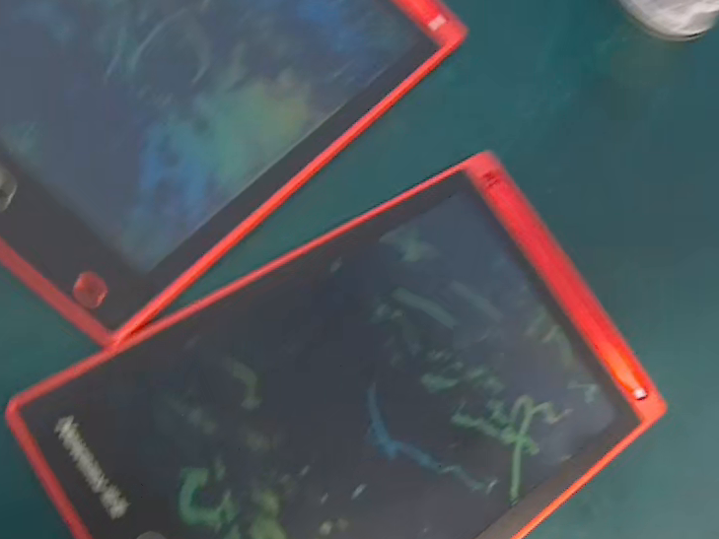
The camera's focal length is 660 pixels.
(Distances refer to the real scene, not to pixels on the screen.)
[request] Give me the direct distance from point <208, 324> to point <693, 98>.
[reply] Approximately 0.28 m.
[request] Which one's nearer, point <249, 412> or point <693, 98>?
[reply] point <249, 412>
[request] How far does the camera sit from point <673, 186>?
[reply] 0.33 m or so.
[request] dist point <251, 222> to point <518, 194>?
[reply] 0.12 m or so.
